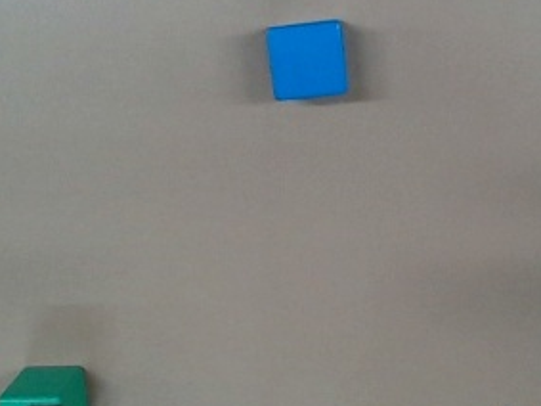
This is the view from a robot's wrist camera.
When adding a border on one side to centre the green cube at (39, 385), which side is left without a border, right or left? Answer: right
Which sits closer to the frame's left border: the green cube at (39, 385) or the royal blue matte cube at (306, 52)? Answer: the green cube
